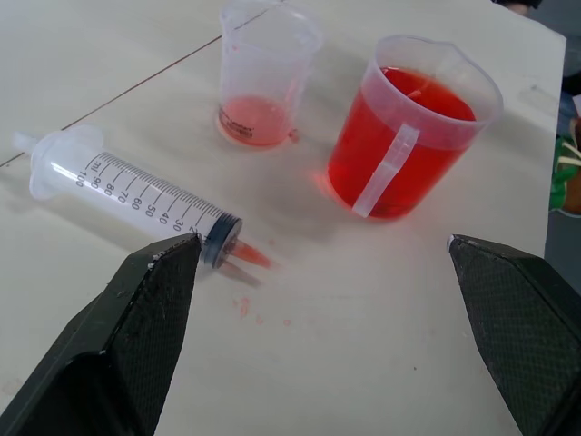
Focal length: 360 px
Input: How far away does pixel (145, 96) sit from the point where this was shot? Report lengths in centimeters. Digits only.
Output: 30
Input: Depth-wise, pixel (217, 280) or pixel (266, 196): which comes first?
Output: pixel (217, 280)
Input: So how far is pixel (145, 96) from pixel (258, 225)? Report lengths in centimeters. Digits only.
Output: 15
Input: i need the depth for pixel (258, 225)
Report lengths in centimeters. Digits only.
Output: 25
